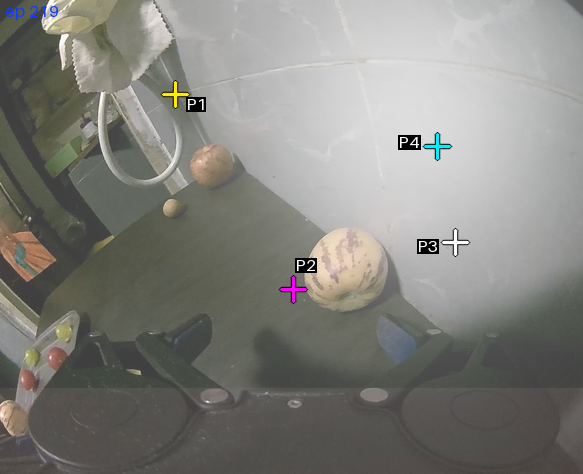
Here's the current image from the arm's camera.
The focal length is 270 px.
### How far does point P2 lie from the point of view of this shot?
0.213 metres

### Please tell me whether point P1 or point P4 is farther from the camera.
point P1

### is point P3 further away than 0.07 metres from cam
yes

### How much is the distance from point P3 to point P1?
0.669 metres

